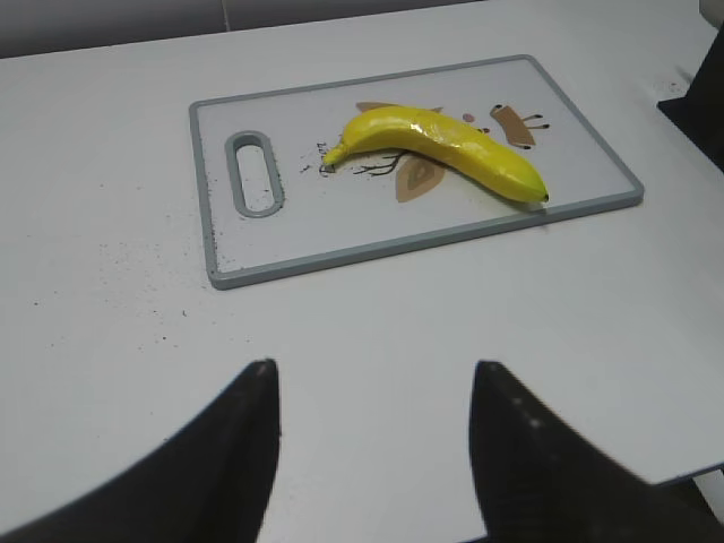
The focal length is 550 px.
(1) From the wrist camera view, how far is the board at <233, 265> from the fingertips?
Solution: 32.2 cm.
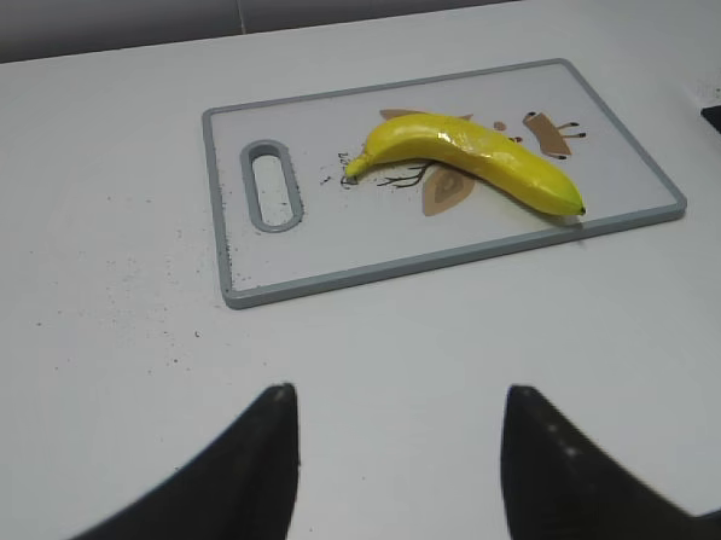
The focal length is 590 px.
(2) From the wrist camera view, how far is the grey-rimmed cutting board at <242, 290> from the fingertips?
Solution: 32.2 cm.
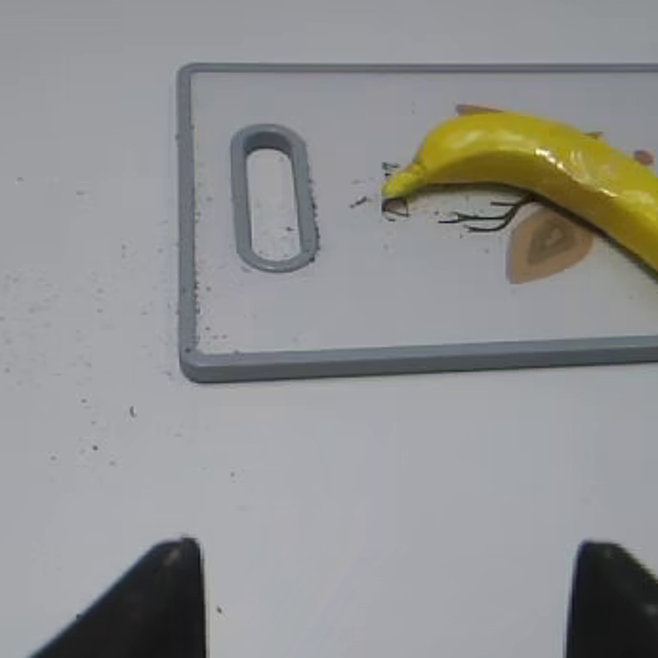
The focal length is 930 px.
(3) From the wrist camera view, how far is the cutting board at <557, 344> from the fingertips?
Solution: 32.8 cm.
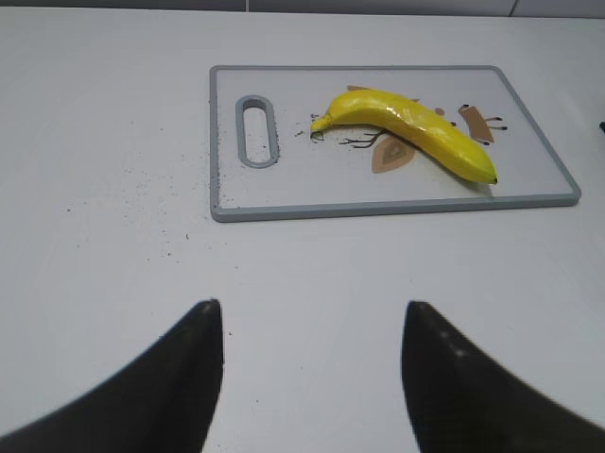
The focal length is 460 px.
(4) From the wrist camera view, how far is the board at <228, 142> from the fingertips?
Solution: 38.4 cm.
